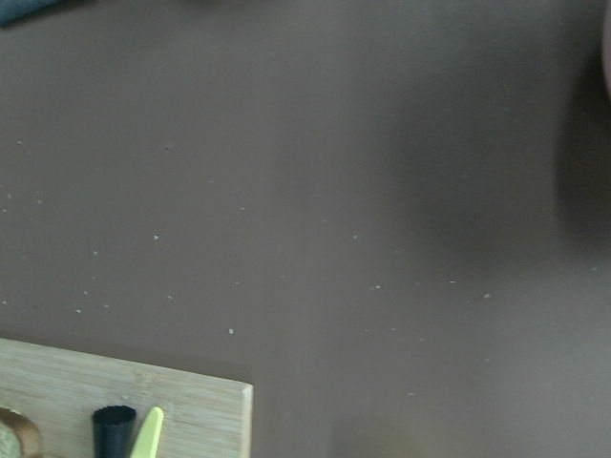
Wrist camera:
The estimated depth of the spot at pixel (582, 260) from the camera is 28.7cm.
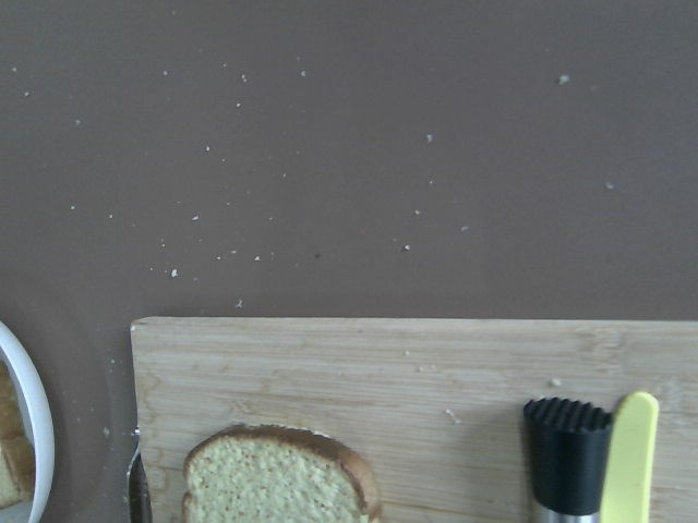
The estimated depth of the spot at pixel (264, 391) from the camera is 26.4cm.
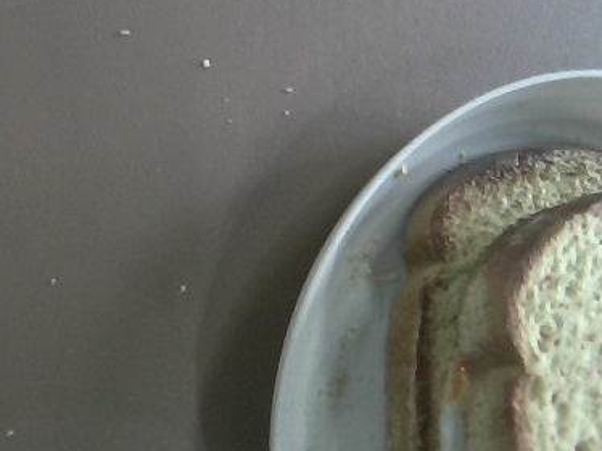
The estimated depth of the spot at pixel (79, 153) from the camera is 18.1cm.
